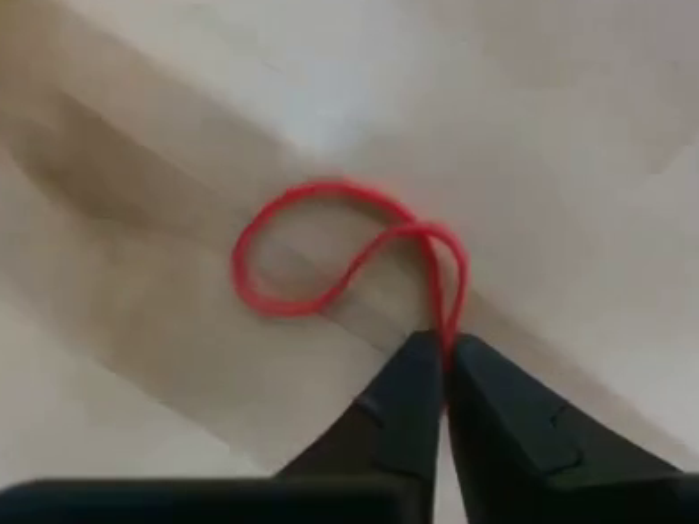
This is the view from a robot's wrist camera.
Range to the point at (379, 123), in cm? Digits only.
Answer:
9.1
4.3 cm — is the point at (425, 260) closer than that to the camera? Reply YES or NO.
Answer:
NO
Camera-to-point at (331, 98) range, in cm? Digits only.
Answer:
9.1
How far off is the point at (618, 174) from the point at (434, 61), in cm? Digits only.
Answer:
3.4
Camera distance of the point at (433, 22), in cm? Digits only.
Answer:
8.5
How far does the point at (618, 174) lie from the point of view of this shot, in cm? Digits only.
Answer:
8.8
